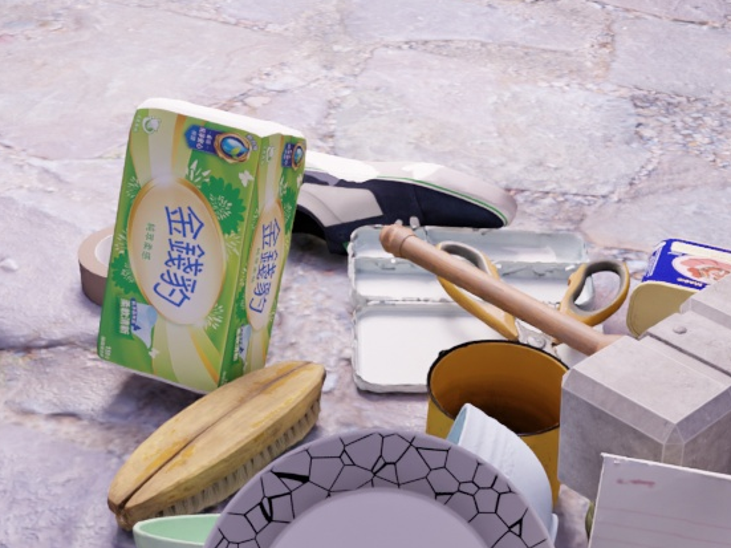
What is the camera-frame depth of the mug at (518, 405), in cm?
82.3
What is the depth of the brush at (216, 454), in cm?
82.8
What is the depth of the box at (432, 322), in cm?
98.8
